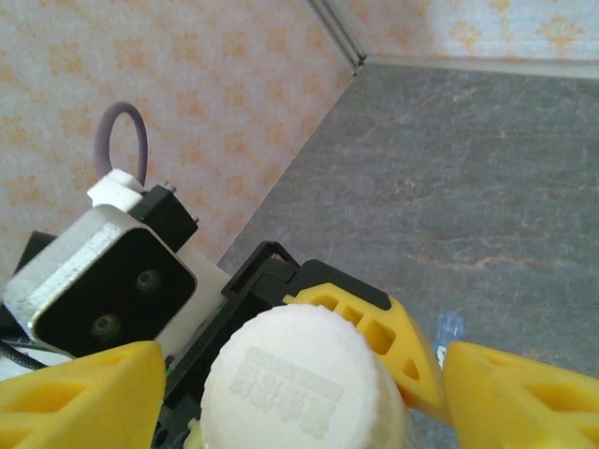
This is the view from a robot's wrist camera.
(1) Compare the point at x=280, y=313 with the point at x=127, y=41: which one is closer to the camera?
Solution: the point at x=280, y=313
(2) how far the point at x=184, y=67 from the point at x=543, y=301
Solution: approx. 0.654 metres
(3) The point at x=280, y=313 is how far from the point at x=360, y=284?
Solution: approx. 0.055 metres
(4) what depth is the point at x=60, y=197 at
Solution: approx. 0.626 metres
